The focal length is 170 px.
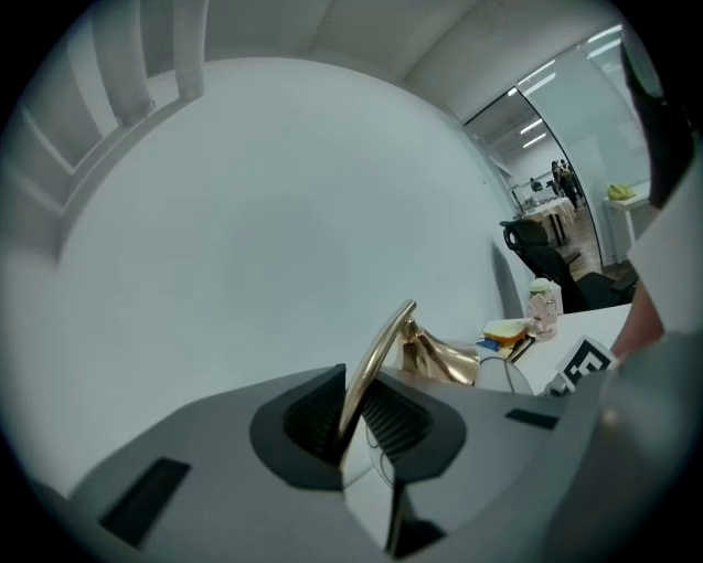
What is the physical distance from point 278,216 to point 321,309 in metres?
0.208

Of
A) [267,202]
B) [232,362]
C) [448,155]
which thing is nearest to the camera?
[232,362]

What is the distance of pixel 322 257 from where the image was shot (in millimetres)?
338

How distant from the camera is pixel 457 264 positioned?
1.827 ft

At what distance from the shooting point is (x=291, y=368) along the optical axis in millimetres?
273

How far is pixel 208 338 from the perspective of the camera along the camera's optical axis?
22.2 centimetres

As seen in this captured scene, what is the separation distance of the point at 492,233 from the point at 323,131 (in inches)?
42.45

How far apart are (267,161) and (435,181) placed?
0.660 metres

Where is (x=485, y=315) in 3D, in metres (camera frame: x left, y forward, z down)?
(-0.578, 0.600, 0.146)

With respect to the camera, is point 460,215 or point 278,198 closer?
point 278,198

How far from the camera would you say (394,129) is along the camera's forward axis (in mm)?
590

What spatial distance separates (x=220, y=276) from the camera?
24.8 centimetres

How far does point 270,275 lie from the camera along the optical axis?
0.945ft

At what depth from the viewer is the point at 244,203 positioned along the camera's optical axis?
0.934 feet

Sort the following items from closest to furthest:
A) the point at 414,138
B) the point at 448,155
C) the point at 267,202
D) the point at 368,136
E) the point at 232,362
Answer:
1. the point at 232,362
2. the point at 267,202
3. the point at 368,136
4. the point at 414,138
5. the point at 448,155

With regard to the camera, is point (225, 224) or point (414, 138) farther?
point (414, 138)

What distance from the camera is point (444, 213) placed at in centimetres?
58.9

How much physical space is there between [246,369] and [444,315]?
1.716ft

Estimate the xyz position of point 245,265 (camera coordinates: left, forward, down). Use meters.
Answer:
(0.191, 0.271, -0.029)

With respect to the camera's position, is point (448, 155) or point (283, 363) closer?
point (283, 363)

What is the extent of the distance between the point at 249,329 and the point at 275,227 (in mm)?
197

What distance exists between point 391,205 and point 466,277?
0.406 m

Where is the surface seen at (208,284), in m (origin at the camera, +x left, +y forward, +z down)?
(0.249, 0.237, 0.005)
